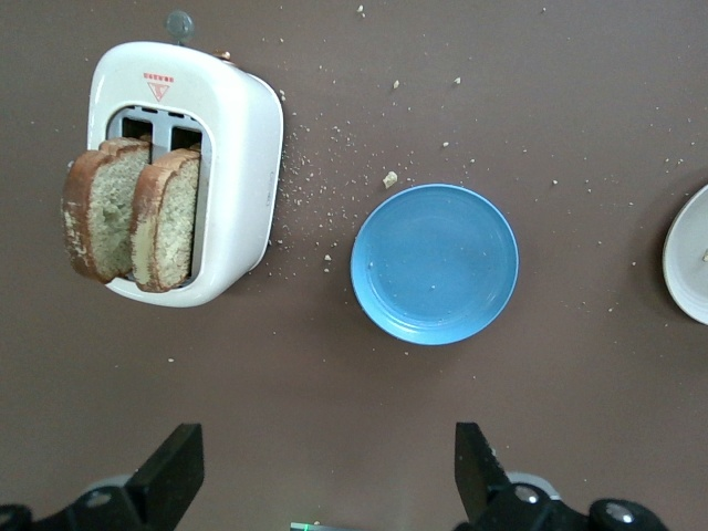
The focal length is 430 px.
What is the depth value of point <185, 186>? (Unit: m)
Roughly 0.334m from the viewpoint.
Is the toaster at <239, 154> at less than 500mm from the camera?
yes
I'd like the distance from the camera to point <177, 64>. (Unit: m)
Depth: 0.331m.
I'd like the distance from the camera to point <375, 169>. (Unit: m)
The depth is 0.503m.
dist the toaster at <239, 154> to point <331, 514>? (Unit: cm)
That's roughly 54.9cm.
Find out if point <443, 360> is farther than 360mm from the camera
yes
